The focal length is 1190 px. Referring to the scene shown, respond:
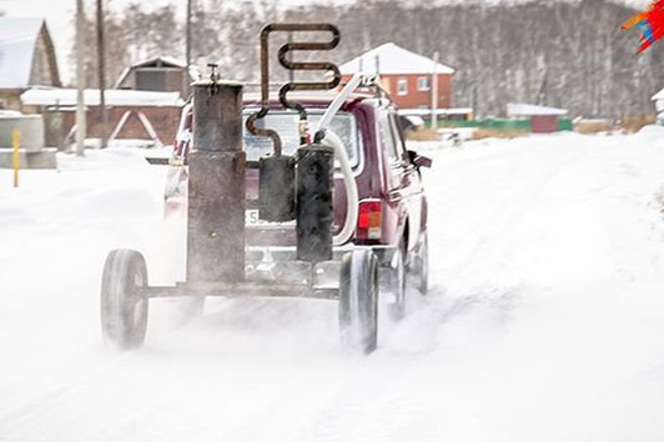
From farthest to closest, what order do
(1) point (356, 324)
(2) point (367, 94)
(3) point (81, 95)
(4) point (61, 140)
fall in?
(4) point (61, 140)
(3) point (81, 95)
(2) point (367, 94)
(1) point (356, 324)

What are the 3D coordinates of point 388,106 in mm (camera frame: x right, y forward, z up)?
(485, 10173, 974)

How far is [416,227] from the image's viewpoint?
34.9ft

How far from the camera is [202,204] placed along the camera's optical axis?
7791 millimetres

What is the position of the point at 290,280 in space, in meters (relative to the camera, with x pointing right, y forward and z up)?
(-0.30, 8.67, -0.43)

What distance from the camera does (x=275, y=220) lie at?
788 centimetres

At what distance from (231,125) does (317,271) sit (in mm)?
1573

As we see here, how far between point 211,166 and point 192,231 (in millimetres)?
463

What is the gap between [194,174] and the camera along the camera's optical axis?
778 centimetres

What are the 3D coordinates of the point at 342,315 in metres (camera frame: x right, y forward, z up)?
(0.07, 7.69, -0.61)

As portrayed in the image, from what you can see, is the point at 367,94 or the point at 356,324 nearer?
the point at 356,324

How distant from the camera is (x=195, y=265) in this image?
25.8ft

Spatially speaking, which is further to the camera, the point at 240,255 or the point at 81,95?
the point at 81,95

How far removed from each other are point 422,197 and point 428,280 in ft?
2.81

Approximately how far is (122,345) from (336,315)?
7.44 ft

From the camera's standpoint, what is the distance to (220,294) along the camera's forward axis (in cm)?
780

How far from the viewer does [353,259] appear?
777cm

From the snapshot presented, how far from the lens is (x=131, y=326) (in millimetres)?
7836

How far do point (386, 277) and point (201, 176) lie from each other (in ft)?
6.14

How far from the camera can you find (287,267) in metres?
8.57

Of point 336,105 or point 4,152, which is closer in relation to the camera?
point 336,105

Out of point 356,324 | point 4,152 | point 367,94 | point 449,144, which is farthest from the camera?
point 449,144

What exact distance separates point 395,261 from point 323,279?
0.57m
